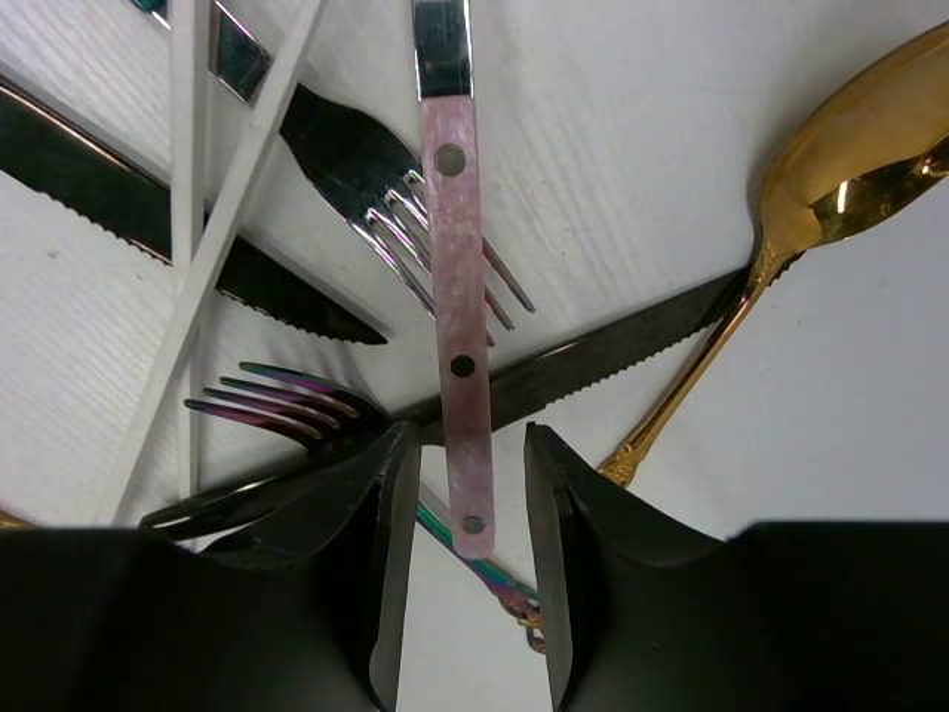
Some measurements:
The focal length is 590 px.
Operator: Relative to the hand, does the gold spoon seen at (871, 149) fall on the left or right?
Robot: Right
Operator: Still short of the black knife seen at (51, 155) after the jaws advance 0.6 inches straight ahead?
Robot: Yes
Operator: What side-to-side motion aligns the claw with the black knife seen at (51, 155) (inches)?
Robot: Left: 3.7 inches
Operator: Suppose you drive the end effector forward by 0.8 inches. Would you still come up short of the gold spoon seen at (871, 149)?
Robot: Yes
